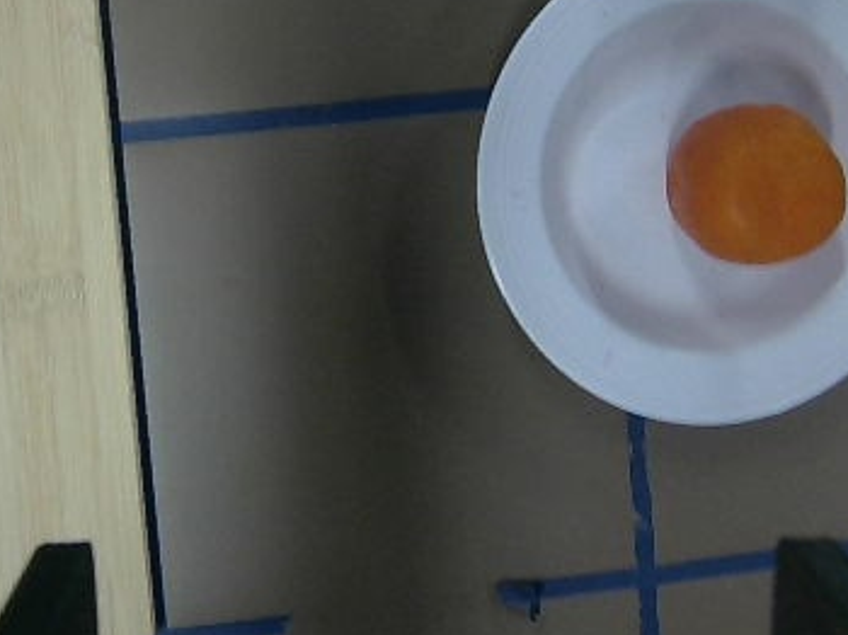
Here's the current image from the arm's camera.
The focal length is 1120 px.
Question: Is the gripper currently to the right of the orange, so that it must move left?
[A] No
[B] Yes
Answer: A

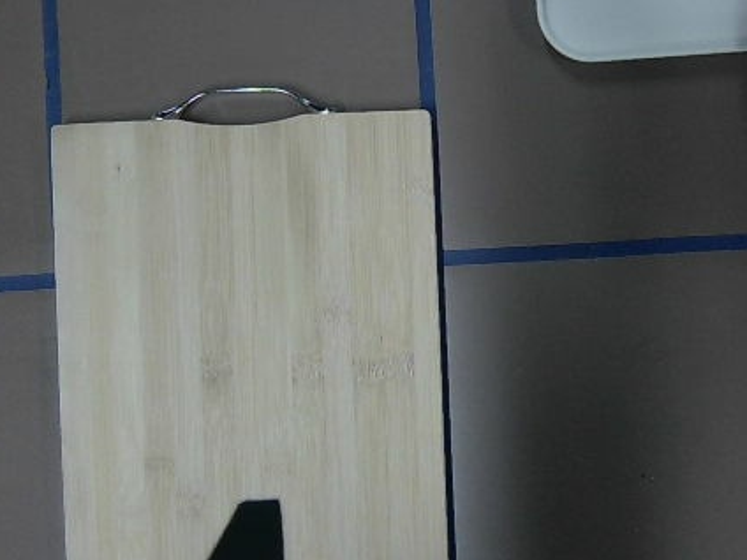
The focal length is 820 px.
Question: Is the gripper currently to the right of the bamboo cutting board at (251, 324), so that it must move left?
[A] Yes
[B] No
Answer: A

